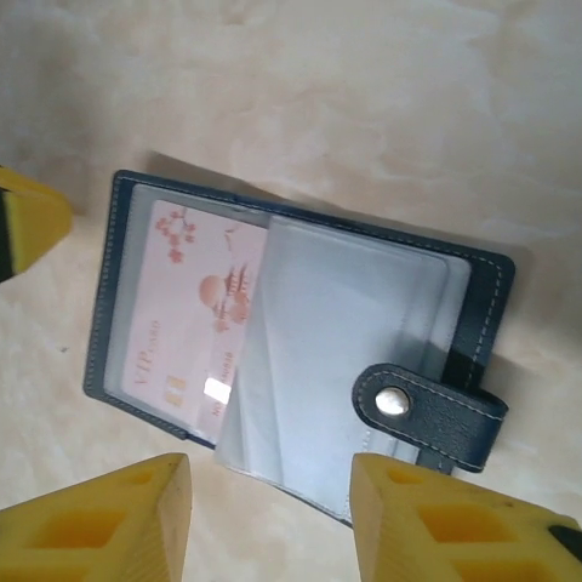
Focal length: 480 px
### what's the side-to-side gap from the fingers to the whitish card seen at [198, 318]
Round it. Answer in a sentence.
The side offset from the fingertips to the whitish card seen at [198, 318] works out to 3 cm left.

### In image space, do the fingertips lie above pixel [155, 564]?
Yes.

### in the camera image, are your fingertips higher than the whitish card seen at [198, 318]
No.

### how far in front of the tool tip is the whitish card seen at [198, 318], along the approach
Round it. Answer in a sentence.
The along-axis distance from the fingertips to the whitish card seen at [198, 318] works out to 10 cm.

